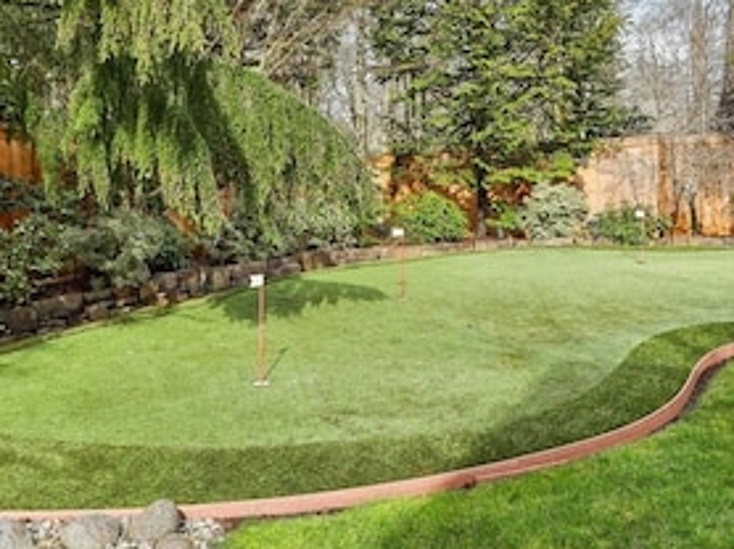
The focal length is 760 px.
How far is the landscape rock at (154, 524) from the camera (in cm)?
276.0
